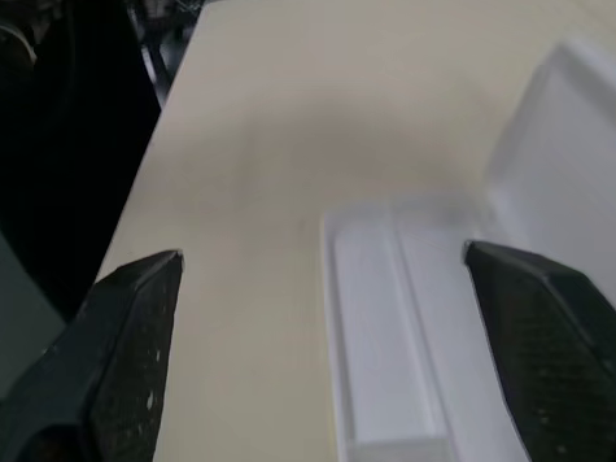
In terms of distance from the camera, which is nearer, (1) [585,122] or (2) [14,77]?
(1) [585,122]

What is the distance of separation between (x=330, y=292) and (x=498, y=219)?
0.099 m

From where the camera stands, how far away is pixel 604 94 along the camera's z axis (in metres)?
0.193

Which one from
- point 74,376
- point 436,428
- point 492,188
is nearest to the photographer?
point 74,376

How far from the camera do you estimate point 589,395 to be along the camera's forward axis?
6.7 centimetres

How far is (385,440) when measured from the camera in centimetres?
19.9

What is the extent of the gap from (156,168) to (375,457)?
24.6 centimetres

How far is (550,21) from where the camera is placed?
1.497ft

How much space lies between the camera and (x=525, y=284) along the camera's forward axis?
8.2 cm

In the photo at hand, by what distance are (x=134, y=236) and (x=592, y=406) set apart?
27.7 cm

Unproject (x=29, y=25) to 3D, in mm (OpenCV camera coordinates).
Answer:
(-158, -117, 274)

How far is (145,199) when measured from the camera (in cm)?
33.0

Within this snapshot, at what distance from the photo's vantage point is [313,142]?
13.91 inches

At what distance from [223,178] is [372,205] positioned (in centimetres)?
10.3

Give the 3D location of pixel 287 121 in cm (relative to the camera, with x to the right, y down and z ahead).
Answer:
(-1.6, -8.2, 37.9)

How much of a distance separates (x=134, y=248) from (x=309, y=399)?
0.144 meters

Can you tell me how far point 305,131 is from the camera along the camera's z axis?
365 mm

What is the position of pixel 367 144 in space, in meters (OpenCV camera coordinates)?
(0.039, -0.058, 0.343)

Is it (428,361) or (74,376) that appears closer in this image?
(74,376)

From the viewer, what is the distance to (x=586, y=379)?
0.068m

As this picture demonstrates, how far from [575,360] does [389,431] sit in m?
0.145

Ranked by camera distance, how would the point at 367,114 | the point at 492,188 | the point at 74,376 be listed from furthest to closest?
the point at 367,114 > the point at 492,188 > the point at 74,376

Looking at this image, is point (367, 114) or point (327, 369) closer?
point (327, 369)
